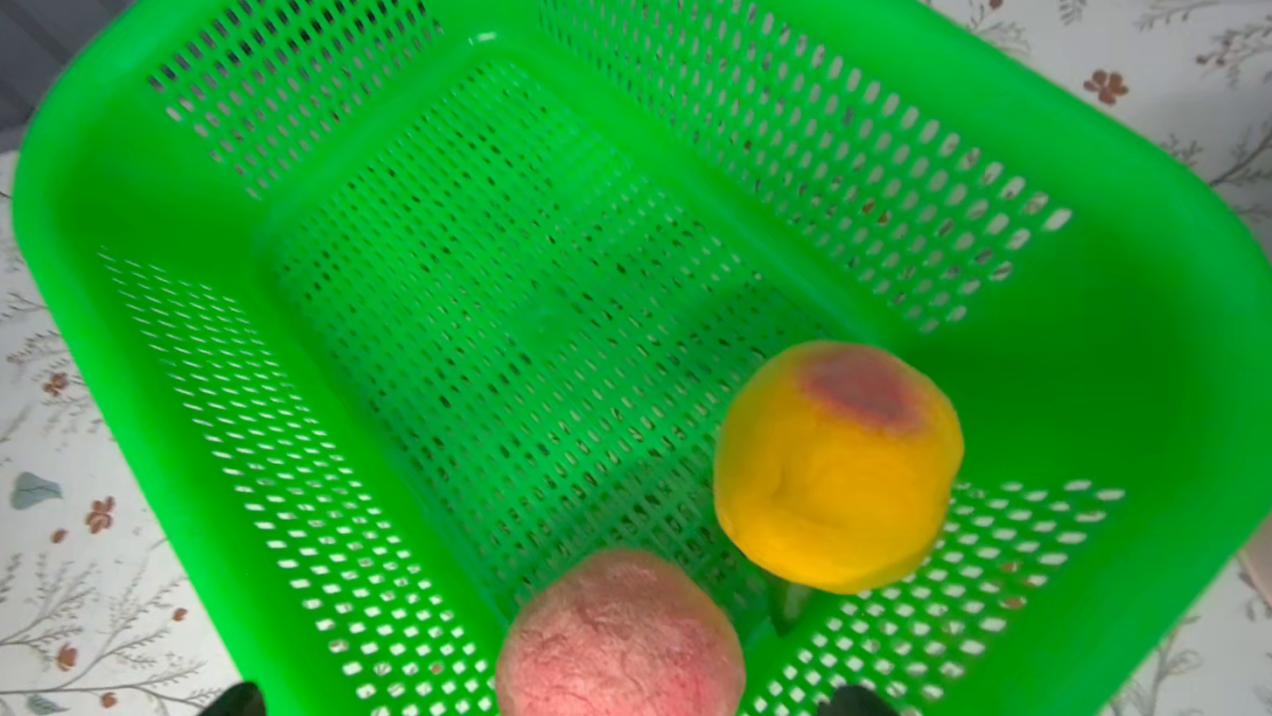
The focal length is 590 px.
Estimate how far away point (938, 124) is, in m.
0.186
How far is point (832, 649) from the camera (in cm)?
18.3
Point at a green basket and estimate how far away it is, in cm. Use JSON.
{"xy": [120, 168], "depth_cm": 24.8}
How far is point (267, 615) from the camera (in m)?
0.153
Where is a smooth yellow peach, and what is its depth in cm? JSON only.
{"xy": [835, 468], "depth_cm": 16.5}
